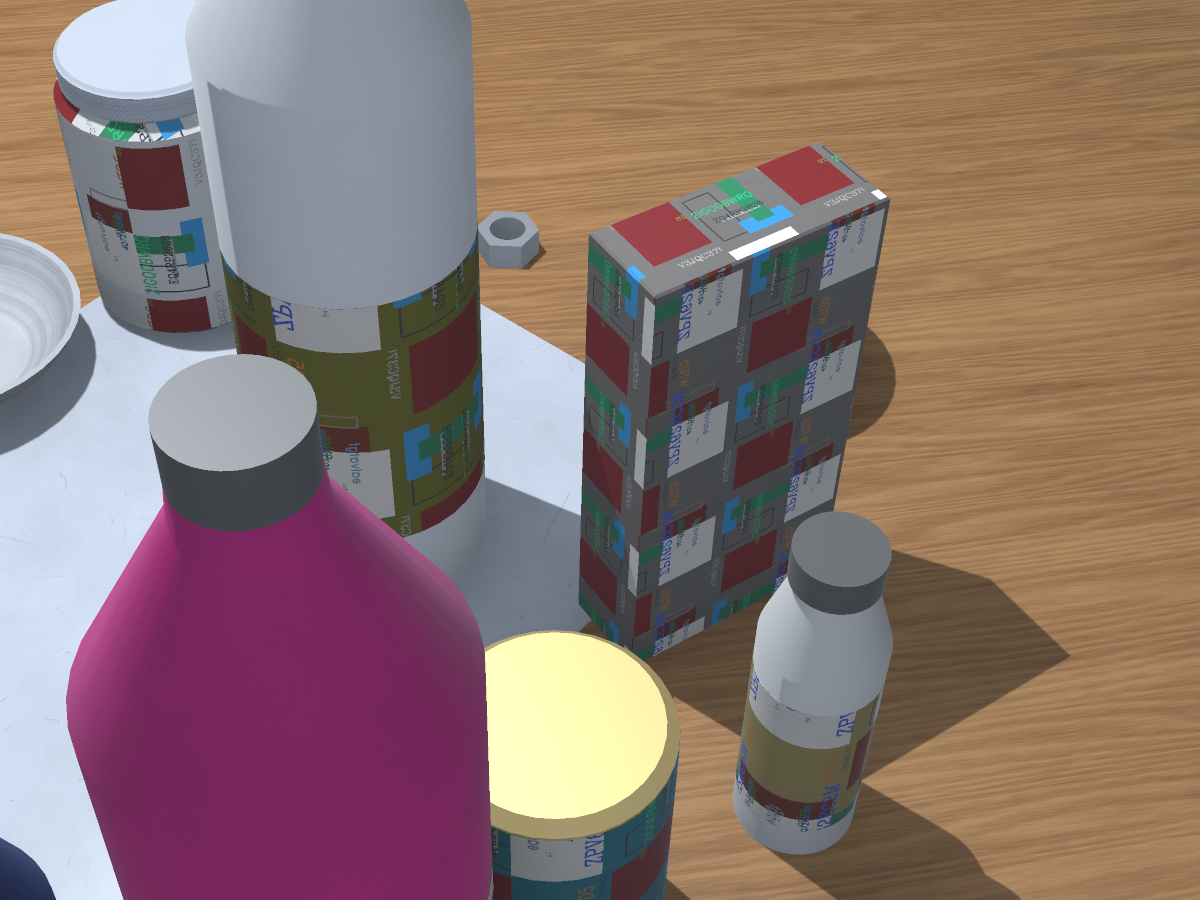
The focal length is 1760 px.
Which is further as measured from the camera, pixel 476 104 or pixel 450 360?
pixel 476 104

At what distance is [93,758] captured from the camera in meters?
0.353

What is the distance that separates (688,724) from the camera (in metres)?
0.649

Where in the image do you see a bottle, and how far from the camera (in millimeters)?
(815,686), 543 millimeters

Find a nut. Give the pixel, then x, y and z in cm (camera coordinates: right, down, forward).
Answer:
[508, 239], at (-4.4, -10.1, 84.1)

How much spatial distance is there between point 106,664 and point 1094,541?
474mm

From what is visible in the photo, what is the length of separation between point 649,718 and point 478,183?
0.419 metres

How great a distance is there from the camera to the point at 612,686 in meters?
0.524

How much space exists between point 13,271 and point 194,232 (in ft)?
0.337

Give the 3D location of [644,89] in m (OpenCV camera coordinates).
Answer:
(0.024, -0.191, 0.930)

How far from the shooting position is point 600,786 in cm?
50.0

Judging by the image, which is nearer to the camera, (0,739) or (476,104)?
(0,739)

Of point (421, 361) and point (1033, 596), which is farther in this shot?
point (1033, 596)

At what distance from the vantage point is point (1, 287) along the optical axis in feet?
2.589

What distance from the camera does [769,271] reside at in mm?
556

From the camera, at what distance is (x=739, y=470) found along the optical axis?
0.620 metres

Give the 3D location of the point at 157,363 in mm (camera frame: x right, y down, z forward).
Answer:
(-195, -38, 774)

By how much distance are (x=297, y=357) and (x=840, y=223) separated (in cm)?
18.4

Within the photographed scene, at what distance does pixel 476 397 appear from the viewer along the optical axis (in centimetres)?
64.4
